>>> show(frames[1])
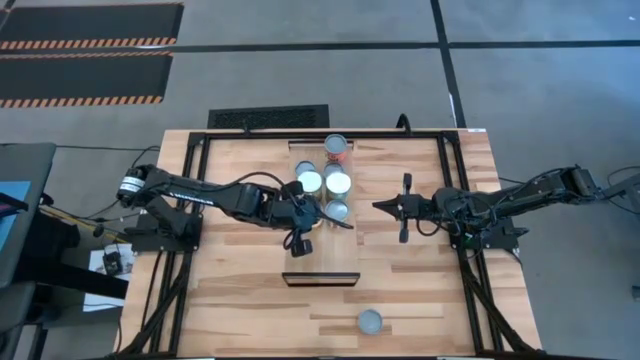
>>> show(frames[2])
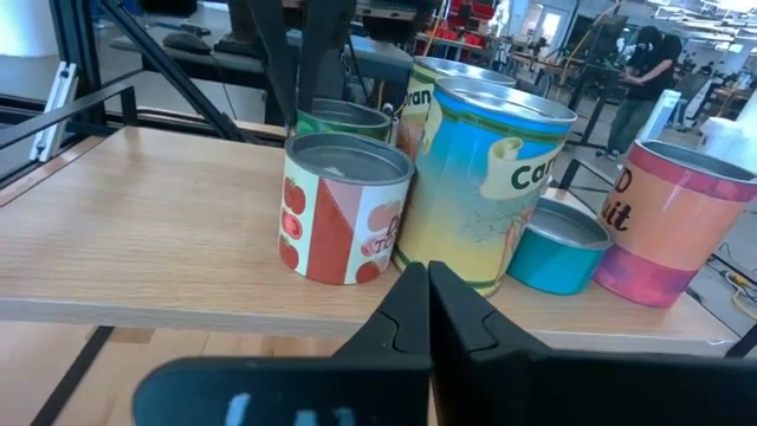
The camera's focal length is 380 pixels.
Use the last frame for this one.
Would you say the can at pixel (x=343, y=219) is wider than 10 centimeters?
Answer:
No.
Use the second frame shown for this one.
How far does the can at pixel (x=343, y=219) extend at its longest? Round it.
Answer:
It's 9 centimeters long.
